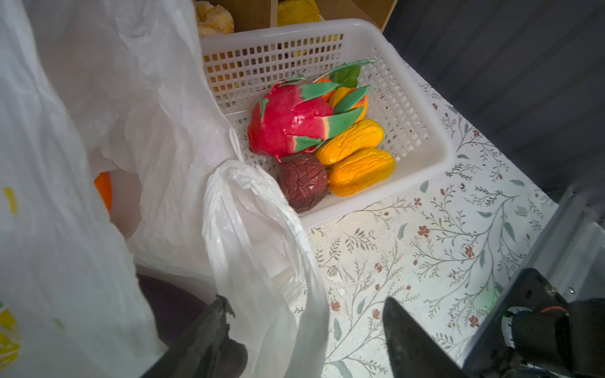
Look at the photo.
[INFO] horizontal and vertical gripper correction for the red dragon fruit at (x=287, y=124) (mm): 15 left, then 35 up
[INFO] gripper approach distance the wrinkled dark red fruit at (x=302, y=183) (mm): 180
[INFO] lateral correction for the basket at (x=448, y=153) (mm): 186 right
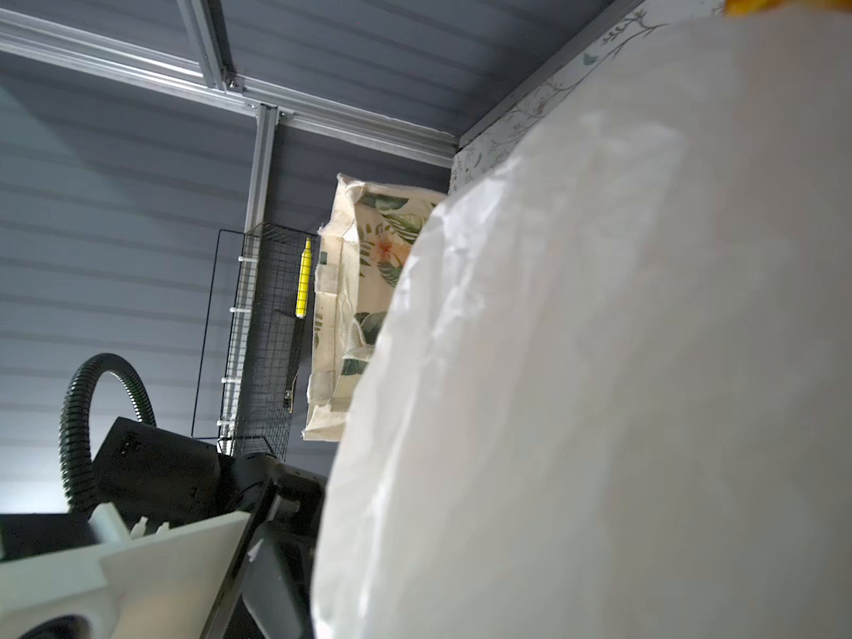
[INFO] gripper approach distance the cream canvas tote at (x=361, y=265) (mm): 238
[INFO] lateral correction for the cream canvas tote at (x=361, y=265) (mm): 7 left
